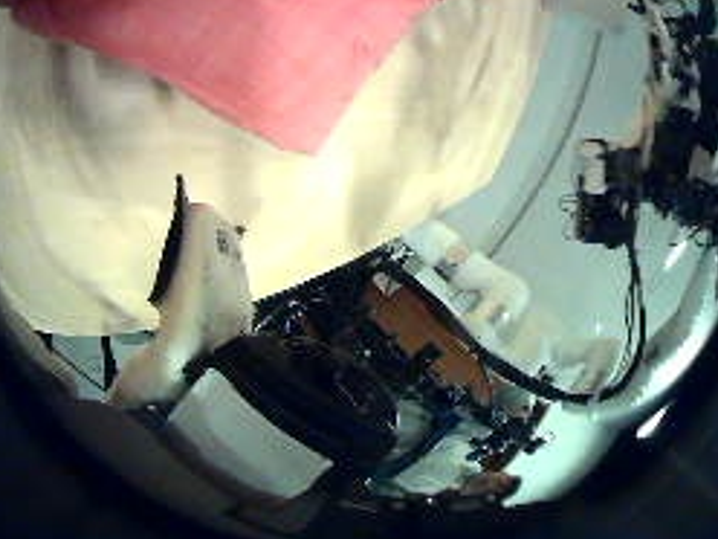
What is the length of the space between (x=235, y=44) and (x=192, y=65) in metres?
0.025

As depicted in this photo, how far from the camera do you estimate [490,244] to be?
4.101 ft

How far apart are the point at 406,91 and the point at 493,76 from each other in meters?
0.228

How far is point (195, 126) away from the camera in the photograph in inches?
3.70

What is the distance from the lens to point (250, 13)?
0.150 feet

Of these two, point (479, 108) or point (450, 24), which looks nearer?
point (450, 24)

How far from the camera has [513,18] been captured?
0.138 meters

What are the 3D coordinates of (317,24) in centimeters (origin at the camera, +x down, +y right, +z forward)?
(-12.6, -2.5, 6.5)

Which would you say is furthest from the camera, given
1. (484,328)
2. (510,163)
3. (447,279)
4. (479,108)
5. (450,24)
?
(510,163)

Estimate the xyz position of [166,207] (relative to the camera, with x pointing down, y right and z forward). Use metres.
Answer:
(-0.028, -0.142, 0.128)

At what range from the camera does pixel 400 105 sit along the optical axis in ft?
0.564

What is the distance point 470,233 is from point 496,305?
104.7 cm

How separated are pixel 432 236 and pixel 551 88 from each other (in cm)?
89.5

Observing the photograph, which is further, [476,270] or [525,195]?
[525,195]

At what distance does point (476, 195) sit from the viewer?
1120 mm

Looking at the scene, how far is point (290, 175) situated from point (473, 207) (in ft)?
4.150

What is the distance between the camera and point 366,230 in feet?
1.075

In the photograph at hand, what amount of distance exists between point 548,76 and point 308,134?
1.113 meters

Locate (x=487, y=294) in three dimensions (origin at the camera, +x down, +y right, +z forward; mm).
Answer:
(67, 240, 412)

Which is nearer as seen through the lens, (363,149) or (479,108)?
(363,149)

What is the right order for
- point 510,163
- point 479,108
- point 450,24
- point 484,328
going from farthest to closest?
1. point 510,163
2. point 484,328
3. point 479,108
4. point 450,24

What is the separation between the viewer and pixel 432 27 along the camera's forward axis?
0.357ft

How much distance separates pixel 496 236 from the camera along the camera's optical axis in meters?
1.184
